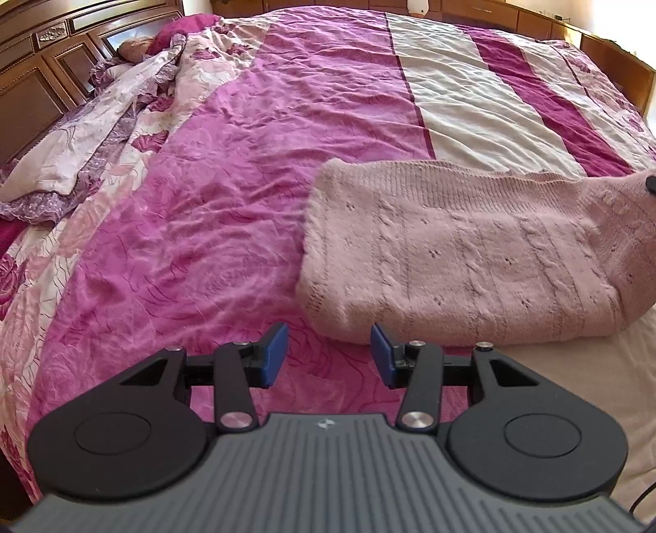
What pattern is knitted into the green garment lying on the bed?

It's pink, not green, with a cable-knit pattern.

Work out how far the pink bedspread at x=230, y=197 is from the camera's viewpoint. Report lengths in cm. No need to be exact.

35 centimetres

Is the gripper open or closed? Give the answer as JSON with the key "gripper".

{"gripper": "open"}

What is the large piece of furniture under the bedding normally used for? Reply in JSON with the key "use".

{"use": "sleeping"}

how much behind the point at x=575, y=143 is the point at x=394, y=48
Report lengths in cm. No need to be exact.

32 centimetres

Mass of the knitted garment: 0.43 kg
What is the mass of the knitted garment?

0.43 kg

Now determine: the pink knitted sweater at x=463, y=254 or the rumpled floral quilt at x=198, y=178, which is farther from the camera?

The rumpled floral quilt

